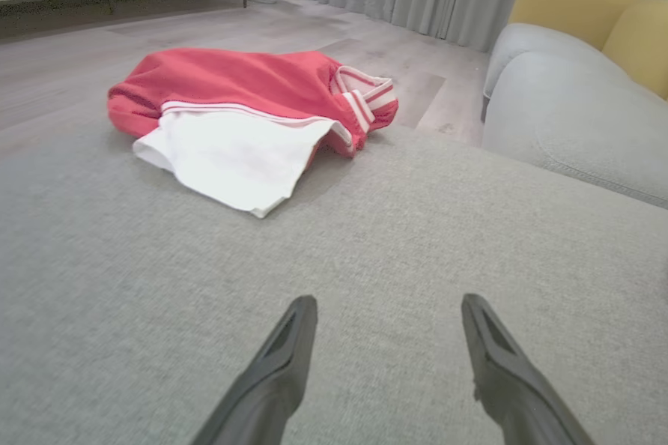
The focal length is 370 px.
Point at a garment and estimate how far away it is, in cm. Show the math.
Location: (232, 113)
Edge pixels: (120, 130), (366, 136)
Size in the image = sqrt((366 - 120)^2 + (136 - 130)^2) = 246 px
Real size ≈ 18.9 cm
Distance from the camera = focal length * real size / size in the image = 370 * 18.9 / 246 = 28.4 cm
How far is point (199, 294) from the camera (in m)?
0.183
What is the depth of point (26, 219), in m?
0.200
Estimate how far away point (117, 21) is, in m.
1.691
